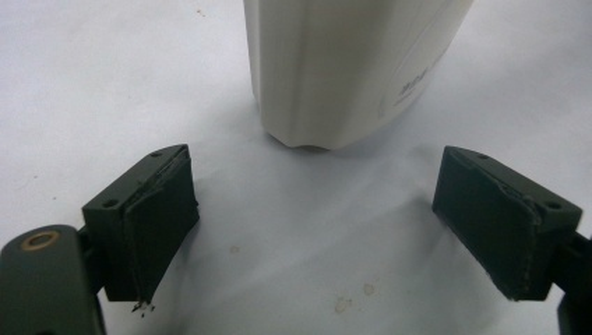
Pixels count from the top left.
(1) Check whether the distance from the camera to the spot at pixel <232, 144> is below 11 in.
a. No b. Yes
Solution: b. Yes
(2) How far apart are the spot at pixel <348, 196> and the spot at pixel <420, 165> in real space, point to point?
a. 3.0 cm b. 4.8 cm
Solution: a. 3.0 cm
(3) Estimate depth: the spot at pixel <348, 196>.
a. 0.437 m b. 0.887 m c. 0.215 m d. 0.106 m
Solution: d. 0.106 m
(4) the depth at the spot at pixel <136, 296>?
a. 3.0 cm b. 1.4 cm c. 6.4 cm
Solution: c. 6.4 cm
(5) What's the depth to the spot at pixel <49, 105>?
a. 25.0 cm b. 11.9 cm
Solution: b. 11.9 cm
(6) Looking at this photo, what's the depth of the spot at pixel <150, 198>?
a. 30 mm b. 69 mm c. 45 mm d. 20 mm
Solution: b. 69 mm
